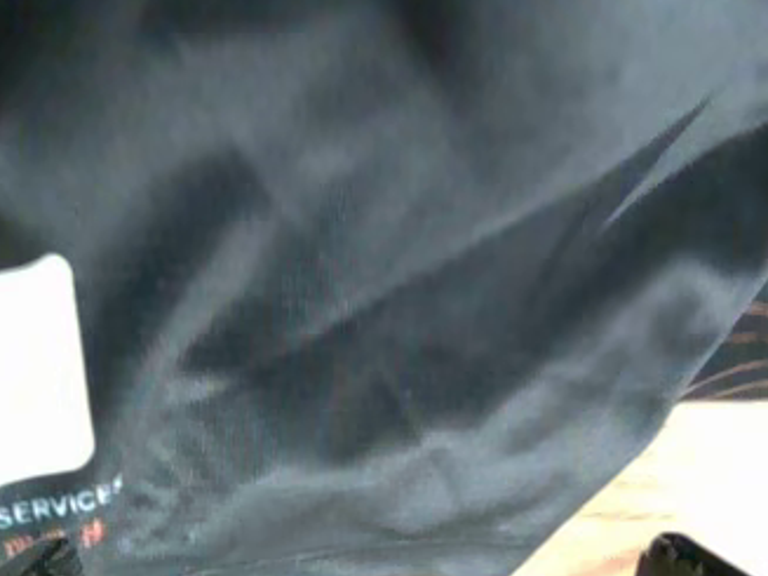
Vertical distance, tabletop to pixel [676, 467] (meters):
0.000
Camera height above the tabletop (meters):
0.132
